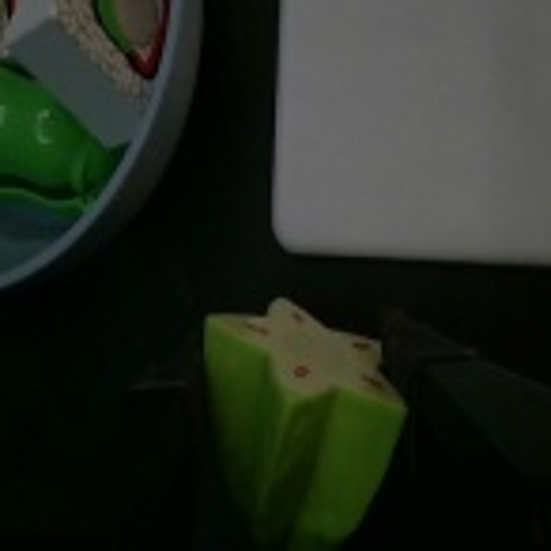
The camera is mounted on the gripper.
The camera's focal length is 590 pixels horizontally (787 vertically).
**Question:** How far are pixel [526, 337] and pixel [462, 92] from each other?
[A] 3.1 cm
[B] 5.6 cm
[C] 10.1 cm
**Answer:** B

**Question:** Give me the range from the camera to pixel [432, 28].
[A] 31.2 cm
[B] 16.8 cm
[C] 4.9 cm
[D] 9.1 cm
**Answer:** B

**Question:** the depth at pixel [318, 16]?
[A] 17.3 cm
[B] 24.8 cm
[C] 8.4 cm
[D] 12.1 cm
**Answer:** A

**Question:** how far is pixel [318, 16] from pixel [432, 28] in real life
[A] 6.2 cm
[B] 3.3 cm
**Answer:** B

**Question:** Given 30 cm, is pixel [462, 92] nearer the camera than that?
[A] No
[B] Yes
**Answer:** B

**Question:** So is pixel [398, 54] further from the camera than 26 cm, would you say?
[A] No
[B] Yes
**Answer:** A

**Question:** Please report the distance between the lens and pixel [356, 32].
[A] 2.8 cm
[B] 17.1 cm
[C] 5.1 cm
[D] 9.4 cm
**Answer:** B

**Question:** Is pixel [383, 39] in excess of 12 cm from the lens?
[A] Yes
[B] No
**Answer:** A

